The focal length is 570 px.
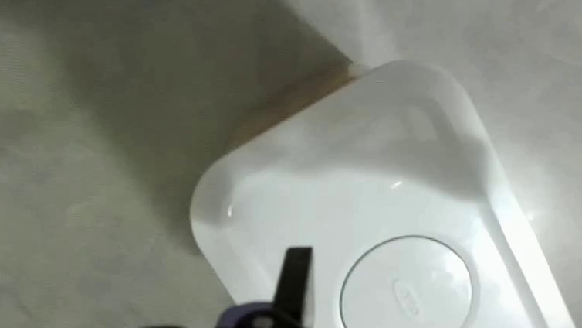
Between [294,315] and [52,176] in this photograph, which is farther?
[52,176]

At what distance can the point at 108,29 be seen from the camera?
333 mm

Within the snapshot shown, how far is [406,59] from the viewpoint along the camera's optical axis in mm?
341

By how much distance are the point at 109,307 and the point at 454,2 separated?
282 mm

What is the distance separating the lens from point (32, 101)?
1.116ft

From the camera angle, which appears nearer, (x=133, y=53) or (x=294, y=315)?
(x=294, y=315)

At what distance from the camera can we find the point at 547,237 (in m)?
0.371

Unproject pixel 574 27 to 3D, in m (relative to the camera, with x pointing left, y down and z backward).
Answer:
(-0.177, -0.086, -0.341)

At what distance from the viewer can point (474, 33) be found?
1.114 ft

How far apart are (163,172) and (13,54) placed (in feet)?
0.323

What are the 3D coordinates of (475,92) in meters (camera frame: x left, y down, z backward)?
(-0.115, -0.045, -0.348)

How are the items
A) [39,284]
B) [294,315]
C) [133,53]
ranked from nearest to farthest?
[294,315] → [133,53] → [39,284]

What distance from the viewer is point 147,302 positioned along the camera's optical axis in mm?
369

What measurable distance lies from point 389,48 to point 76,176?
198 millimetres

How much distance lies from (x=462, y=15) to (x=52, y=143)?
25.0 centimetres

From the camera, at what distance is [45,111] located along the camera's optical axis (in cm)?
34.1

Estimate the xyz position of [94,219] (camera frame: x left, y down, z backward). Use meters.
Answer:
(0.116, 0.034, -0.356)

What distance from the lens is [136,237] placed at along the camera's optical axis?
359mm

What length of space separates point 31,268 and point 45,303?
24 millimetres

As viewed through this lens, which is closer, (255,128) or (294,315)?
(294,315)

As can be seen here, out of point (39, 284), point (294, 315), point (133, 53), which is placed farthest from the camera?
point (39, 284)

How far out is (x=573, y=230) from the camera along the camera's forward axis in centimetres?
37.1

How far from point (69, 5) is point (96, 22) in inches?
0.59
